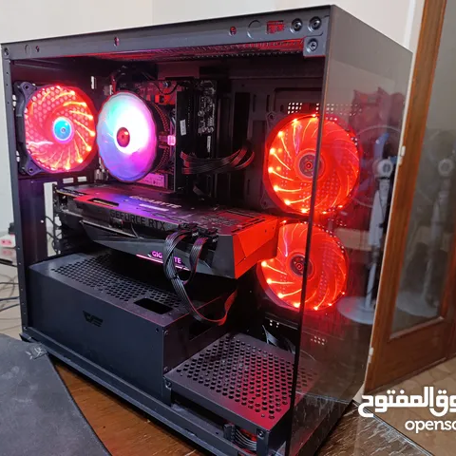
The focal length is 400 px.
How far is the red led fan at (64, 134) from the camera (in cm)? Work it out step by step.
Edge pixels: (59, 84), (59, 173)
Real size ~ 12.7 cm
Size in pixels = 173 - 84 = 89 px
Distance from the camera = focal length * real size / size in pixels = 400 * 12.7 / 89 = 57.1 cm
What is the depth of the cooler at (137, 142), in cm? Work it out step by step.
Edge pixels: (131, 92), (131, 182)
Real size ~ 12.9 cm
Size in pixels = 182 - 92 = 90 px
Distance from the camera = focal length * real size / size in pixels = 400 * 12.9 / 90 = 57.3 cm
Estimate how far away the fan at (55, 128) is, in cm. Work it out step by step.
Edge pixels: (59, 84), (59, 173)
Real size ~ 12.7 cm
Size in pixels = 173 - 84 = 89 px
Distance from the camera = focal length * real size / size in pixels = 400 * 12.7 / 89 = 57.1 cm
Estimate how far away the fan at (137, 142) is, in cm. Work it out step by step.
Edge pixels: (131, 92), (131, 182)
Real size ~ 12.9 cm
Size in pixels = 182 - 92 = 90 px
Distance from the camera = focal length * real size / size in pixels = 400 * 12.9 / 90 = 57.3 cm
